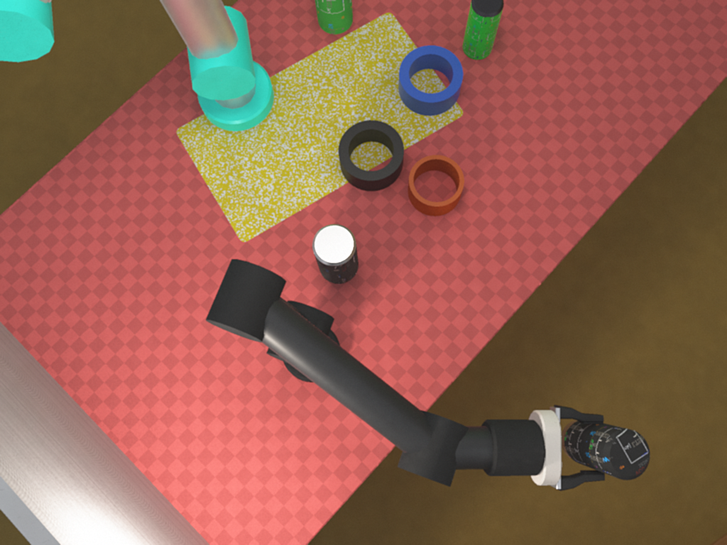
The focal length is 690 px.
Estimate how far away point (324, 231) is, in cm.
104.2
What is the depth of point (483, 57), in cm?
123.5
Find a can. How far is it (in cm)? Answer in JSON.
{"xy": [482, 28], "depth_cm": 114.9}
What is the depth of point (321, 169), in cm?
119.9
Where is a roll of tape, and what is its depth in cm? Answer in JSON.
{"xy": [371, 135], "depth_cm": 118.5}
